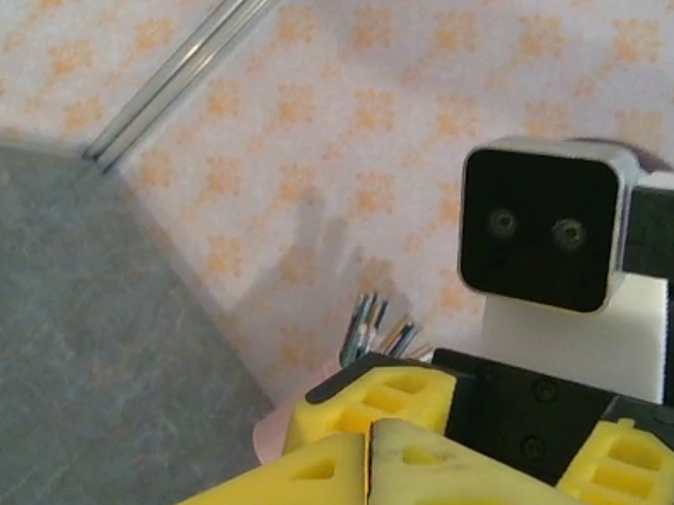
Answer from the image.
Question: For this image, determine the depth of the point at x=45, y=360.
Answer: 513 mm.

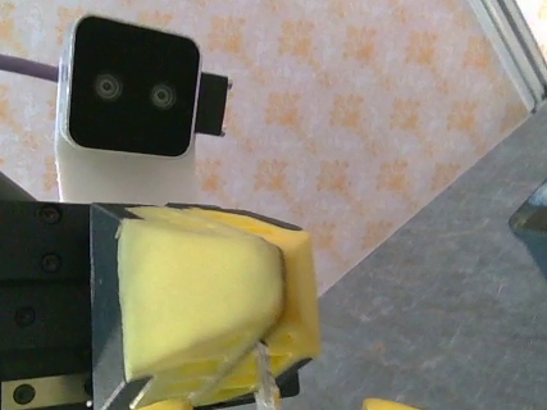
Question: For this image, determine the depth of the point at x=49, y=356.
Answer: 148 mm.

